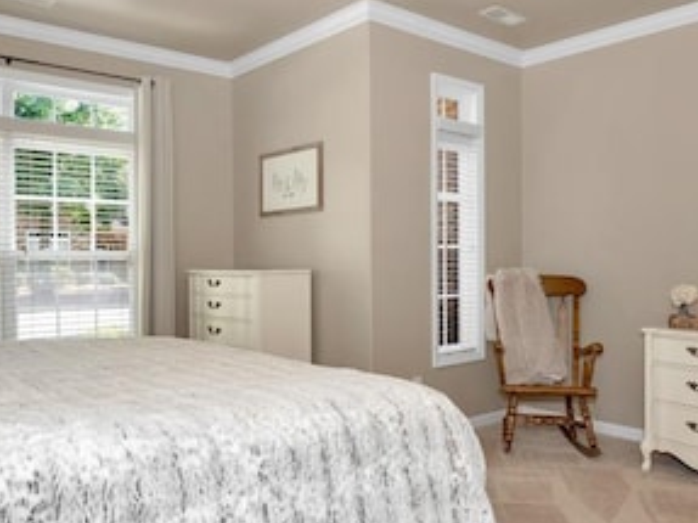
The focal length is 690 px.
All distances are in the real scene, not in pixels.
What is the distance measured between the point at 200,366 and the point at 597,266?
3.18 meters

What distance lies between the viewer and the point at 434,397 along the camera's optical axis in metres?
2.03

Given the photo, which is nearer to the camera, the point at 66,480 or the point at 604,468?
the point at 66,480

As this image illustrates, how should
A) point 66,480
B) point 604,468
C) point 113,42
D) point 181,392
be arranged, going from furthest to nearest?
point 113,42, point 604,468, point 181,392, point 66,480

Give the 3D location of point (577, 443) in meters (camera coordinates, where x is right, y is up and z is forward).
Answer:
(1.34, -1.08, 4.15)

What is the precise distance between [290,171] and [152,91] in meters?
1.08

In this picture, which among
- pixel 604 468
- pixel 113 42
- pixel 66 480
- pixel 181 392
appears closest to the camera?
pixel 66 480

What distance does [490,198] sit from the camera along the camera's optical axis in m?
4.83

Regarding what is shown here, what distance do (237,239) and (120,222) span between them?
0.92 metres

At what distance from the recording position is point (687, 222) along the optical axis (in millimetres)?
4226

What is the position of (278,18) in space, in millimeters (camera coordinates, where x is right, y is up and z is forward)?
(-452, 1516, 4256)

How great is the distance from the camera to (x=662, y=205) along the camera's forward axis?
14.2 ft

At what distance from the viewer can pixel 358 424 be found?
177cm

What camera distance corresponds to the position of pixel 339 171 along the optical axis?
430 cm

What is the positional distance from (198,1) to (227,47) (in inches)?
32.6

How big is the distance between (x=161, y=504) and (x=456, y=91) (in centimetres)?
385

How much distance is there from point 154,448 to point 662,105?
3948mm

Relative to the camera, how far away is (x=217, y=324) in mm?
4363

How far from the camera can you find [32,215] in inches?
166

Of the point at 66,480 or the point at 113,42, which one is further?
the point at 113,42

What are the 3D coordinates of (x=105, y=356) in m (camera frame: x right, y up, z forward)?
(-0.94, -0.36, 2.58)

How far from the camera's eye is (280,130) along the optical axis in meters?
4.73
